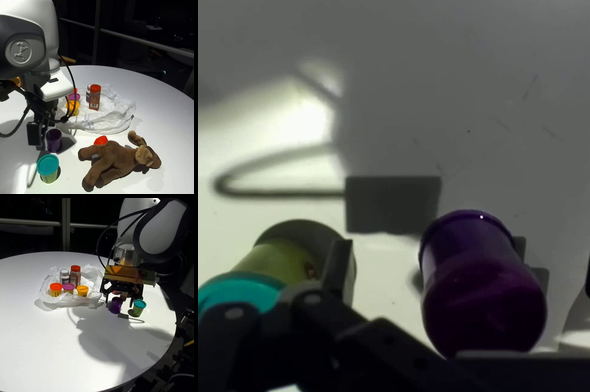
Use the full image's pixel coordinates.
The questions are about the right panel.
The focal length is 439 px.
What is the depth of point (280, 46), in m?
0.19
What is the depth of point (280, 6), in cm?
18.0
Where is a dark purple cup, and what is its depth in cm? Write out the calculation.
Pixel: (477, 277)
Endpoints: (423, 286), (536, 277)
Span in the image = √((536 − 423)² + (286 − 277)²) = 113 px
Actual span ≈ 4.0 cm
Depth = focal length × actual span ÷ span in the image = 439 × 4.0 ÷ 113 = 15.5 cm
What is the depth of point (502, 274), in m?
0.15
